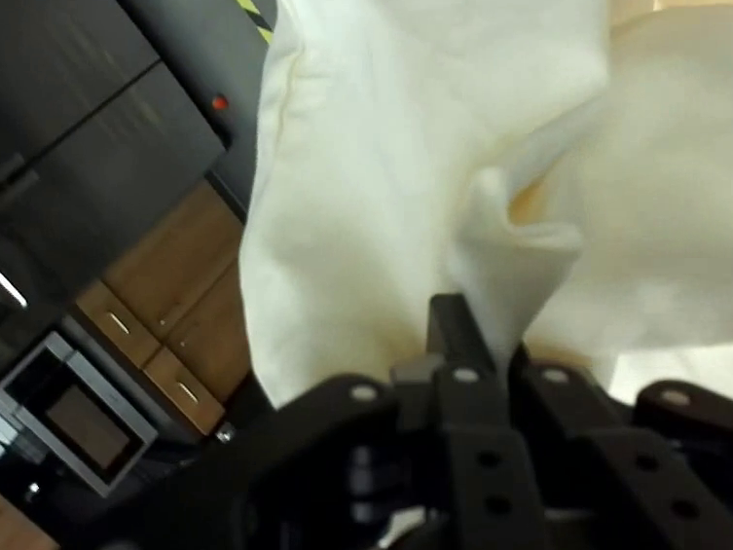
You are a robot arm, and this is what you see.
nearest to cam (the spot at pixel (x=39, y=253)|the spot at pixel (x=125, y=389)) - The spot at pixel (x=39, y=253)
depth of the spot at pixel (x=191, y=323) - 275cm
the spot at pixel (x=652, y=469) vs the spot at pixel (x=206, y=76) nearer camera - The spot at pixel (x=652, y=469)
Euclidean distance the spot at pixel (x=206, y=76) to the spot at pixel (x=39, y=253) - 87cm
depth of the spot at pixel (x=24, y=398) - 249cm
